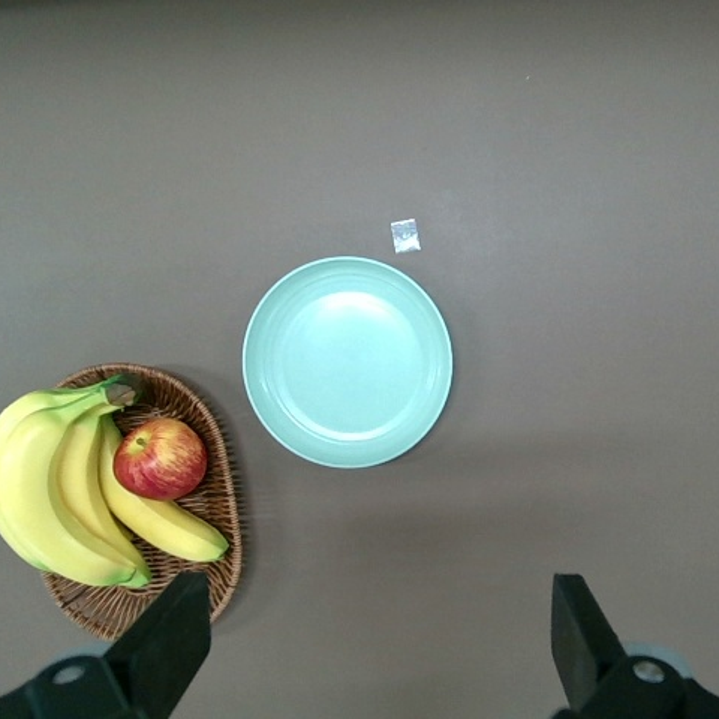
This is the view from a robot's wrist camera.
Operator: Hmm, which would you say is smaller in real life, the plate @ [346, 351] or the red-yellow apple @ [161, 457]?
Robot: The red-yellow apple.
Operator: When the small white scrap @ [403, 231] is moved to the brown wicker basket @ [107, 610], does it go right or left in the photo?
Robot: Left.
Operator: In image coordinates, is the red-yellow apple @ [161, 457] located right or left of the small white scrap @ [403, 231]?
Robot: Left.
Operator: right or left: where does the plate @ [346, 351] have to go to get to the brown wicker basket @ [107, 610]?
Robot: Left.
